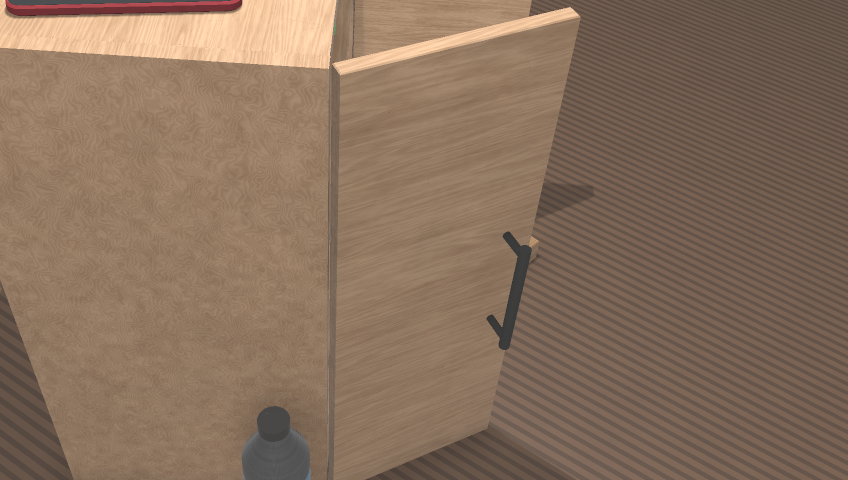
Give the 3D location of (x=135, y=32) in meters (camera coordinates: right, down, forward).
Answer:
(-0.197, -0.142, 0.649)

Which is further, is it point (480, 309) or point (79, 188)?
point (480, 309)

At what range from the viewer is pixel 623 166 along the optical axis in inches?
57.38

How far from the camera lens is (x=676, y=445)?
1116 mm

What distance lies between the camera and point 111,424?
0.947 meters

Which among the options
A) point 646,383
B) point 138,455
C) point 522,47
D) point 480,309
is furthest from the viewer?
point 646,383

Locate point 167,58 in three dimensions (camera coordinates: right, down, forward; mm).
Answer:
(-170, -121, 631)

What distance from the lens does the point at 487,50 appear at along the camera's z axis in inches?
26.96

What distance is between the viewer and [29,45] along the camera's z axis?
62.9 cm

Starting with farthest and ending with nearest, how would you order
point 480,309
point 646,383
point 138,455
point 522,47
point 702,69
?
1. point 702,69
2. point 646,383
3. point 138,455
4. point 480,309
5. point 522,47

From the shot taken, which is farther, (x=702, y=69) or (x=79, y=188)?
(x=702, y=69)

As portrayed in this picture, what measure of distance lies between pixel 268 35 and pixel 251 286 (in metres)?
0.230

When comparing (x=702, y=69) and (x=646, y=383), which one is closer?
(x=646, y=383)

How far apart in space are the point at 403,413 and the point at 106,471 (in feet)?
1.065

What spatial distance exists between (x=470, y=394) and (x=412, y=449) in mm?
94

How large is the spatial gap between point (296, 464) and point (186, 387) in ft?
0.418

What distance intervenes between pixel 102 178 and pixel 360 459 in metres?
0.448

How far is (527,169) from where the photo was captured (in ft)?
2.639

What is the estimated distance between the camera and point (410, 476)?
3.479 feet

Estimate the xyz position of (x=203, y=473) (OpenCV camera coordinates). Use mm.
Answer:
(-236, 250, 1015)

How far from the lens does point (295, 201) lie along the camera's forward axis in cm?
72.5

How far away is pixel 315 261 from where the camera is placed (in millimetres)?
774

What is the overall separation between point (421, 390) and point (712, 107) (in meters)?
0.860
